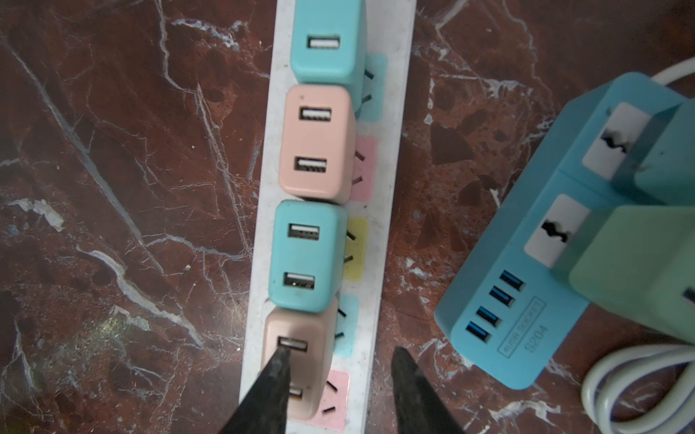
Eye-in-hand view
In the gripper's forward direction, the gap from the tips to the blue socket block measures 3.7 centimeters.
To face the pink plug near column 316, row 361 head-on, the hand should translate 0.8 centimeters left and 0.3 centimeters down.
Distance from the fingertips to the teal plug near column 306, row 255: 3.9 centimeters.
